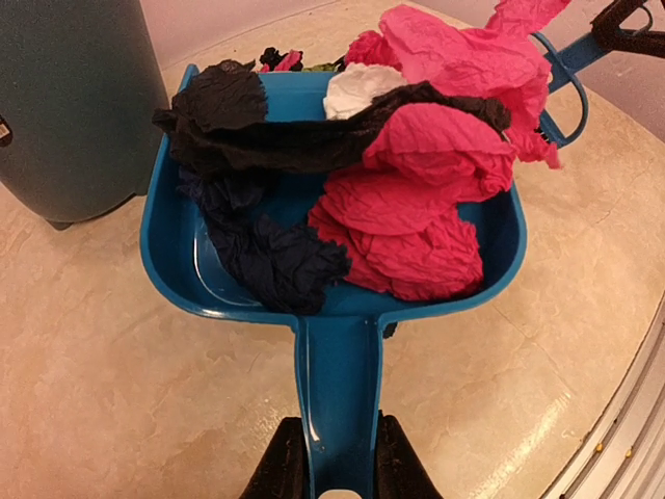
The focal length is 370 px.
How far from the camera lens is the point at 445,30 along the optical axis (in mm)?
100

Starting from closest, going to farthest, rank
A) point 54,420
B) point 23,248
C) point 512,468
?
point 512,468 → point 54,420 → point 23,248

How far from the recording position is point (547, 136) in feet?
0.761

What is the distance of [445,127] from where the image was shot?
8.1cm

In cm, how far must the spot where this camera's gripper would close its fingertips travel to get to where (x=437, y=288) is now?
4.9

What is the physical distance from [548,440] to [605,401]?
0.061 m

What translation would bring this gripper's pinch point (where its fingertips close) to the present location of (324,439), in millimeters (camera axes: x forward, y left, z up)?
(-11, 3, 4)

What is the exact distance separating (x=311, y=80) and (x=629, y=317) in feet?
1.038

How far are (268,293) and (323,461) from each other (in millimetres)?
48

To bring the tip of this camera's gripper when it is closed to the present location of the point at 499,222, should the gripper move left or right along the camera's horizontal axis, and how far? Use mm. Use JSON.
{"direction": "right", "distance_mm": 51}

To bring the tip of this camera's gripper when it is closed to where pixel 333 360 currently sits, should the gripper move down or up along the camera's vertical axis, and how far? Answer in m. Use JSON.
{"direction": "up", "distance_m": 0.023}

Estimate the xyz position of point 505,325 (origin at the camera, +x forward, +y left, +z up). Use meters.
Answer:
(0.255, -0.131, -0.058)

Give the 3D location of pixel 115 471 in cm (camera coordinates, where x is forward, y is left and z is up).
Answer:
(20.5, 16.2, -16.5)

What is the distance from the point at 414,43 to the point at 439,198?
1.96 inches

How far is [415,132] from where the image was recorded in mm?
82

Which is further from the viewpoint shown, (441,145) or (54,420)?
(54,420)

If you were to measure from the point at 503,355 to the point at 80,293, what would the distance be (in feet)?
1.213

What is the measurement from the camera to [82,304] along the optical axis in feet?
0.931

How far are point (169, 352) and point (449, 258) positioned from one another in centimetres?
23.8

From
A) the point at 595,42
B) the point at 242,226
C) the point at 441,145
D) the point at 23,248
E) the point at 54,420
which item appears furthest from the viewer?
the point at 23,248

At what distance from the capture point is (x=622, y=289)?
0.855 ft

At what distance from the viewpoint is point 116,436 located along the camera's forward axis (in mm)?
221

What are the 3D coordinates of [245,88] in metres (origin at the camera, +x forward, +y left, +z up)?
(0.124, 0.032, 0.059)

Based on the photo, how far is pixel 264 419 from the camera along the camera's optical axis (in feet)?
0.756

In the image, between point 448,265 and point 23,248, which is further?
point 23,248

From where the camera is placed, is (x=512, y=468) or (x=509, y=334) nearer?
(x=512, y=468)

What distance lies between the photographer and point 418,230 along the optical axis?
0.319 feet
